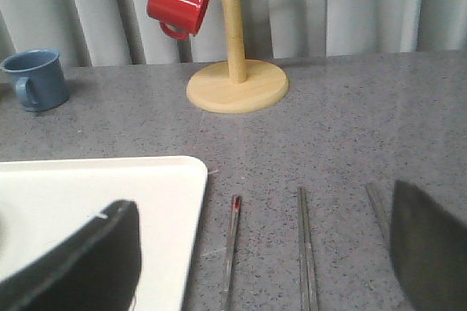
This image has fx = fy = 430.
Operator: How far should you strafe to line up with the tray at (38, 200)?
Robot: Left: 0.230m
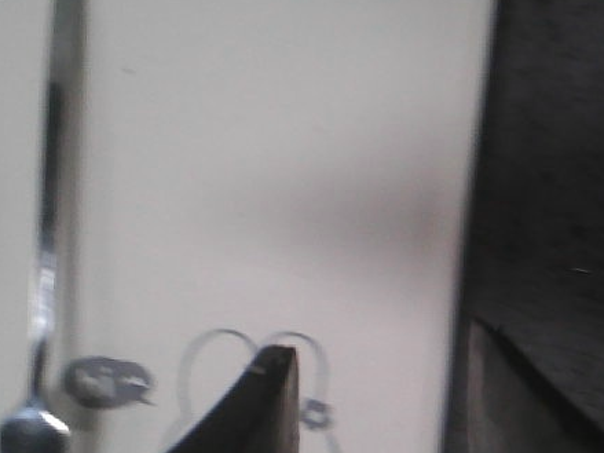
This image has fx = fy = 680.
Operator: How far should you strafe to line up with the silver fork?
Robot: Left: 0.111m
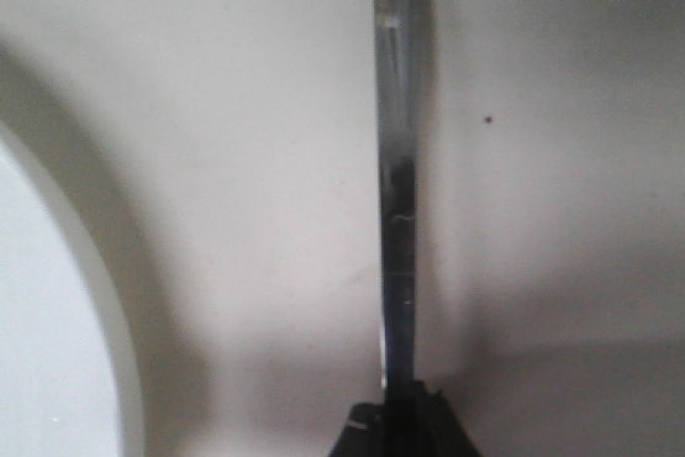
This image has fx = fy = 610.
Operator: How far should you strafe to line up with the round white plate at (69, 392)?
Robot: Left: 0.075m
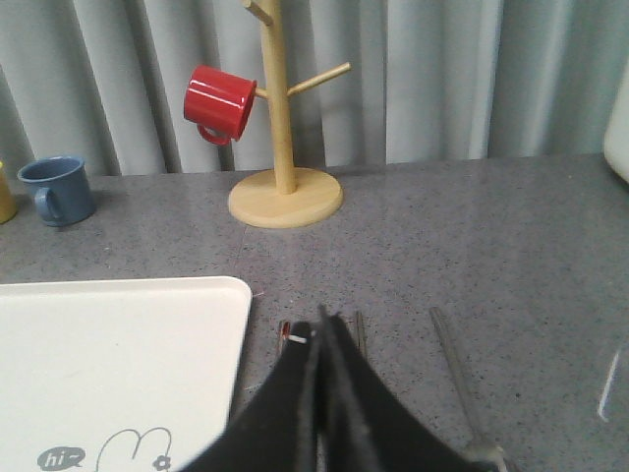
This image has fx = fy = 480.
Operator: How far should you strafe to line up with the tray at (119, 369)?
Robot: Left: 0.160m
